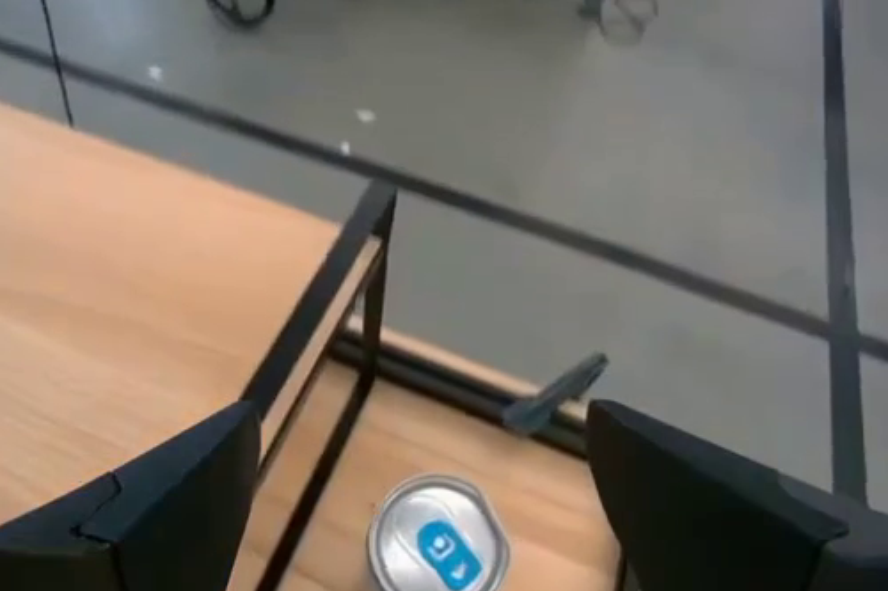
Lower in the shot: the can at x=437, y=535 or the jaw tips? the can at x=437, y=535
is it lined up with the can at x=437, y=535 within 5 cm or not no
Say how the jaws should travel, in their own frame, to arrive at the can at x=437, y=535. 1.2 cm to the right, 9.4 cm down, 7.8 cm forward
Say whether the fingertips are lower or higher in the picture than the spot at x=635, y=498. higher
